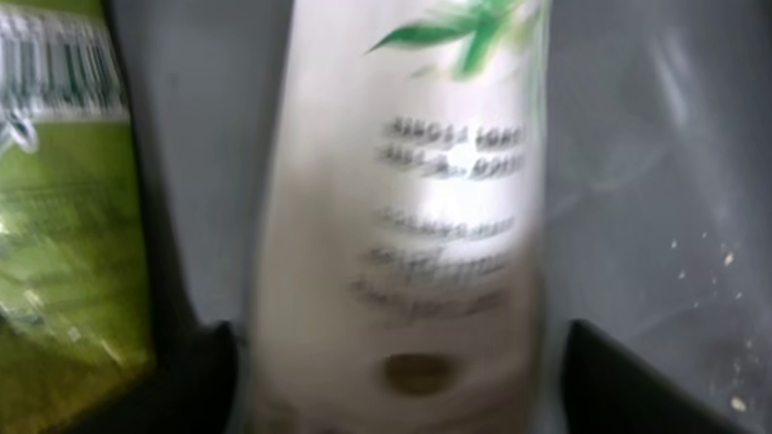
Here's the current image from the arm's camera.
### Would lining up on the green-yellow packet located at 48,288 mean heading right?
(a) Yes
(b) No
b

